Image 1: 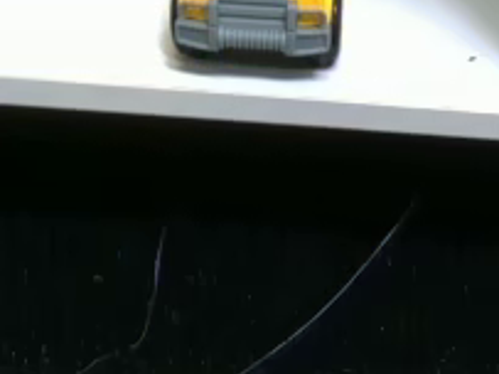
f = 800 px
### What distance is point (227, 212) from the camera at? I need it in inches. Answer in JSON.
{"estimate_in": 15.7}

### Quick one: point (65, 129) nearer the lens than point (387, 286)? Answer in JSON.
{"estimate": false}

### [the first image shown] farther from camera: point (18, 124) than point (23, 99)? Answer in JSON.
{"estimate": true}

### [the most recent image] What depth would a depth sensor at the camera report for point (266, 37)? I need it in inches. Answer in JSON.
{"estimate_in": 11.6}

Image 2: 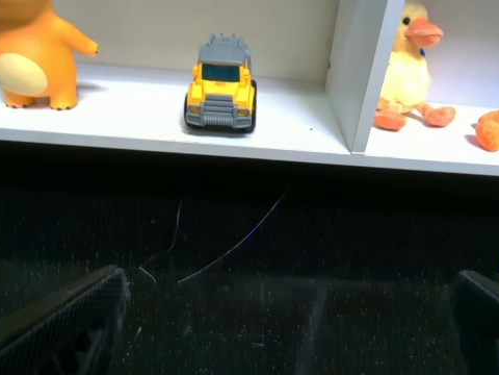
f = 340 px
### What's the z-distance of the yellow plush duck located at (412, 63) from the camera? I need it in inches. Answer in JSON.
{"estimate_in": 13.0}

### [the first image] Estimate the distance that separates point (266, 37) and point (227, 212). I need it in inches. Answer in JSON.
{"estimate_in": 4.9}

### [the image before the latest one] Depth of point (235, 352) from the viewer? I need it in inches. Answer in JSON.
{"estimate_in": 12.6}

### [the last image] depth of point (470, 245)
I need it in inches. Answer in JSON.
{"estimate_in": 13.7}

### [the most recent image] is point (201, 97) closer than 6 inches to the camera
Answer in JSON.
{"estimate": false}

